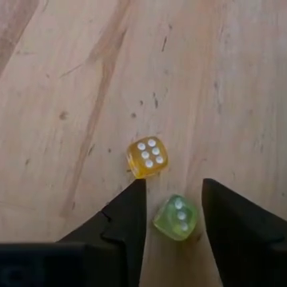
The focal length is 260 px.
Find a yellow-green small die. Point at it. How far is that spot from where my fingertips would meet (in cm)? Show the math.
Where the fingertips would meet: at (173, 188), depth ~ 10.9 cm
Yellow-green small die: at (175, 216), depth ~ 9.9 cm
Ahead = object depth - fingertip depth = 9.9 - 10.9 = -1.0 cm
Right of the fingertips ~ 0.0 cm
Down from the fingertips ~ 0.9 cm
Straight-line distance = sqrt(ahead**2 + right**2 + down**2) = sqrt((-1.0)**2 + 0.0**2 + 0.9**2) = 1.3 cm
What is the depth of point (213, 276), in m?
0.10
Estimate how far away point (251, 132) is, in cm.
12.8
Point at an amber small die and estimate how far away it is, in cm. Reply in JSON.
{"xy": [148, 155], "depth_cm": 10.4}
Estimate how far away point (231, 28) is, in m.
0.15
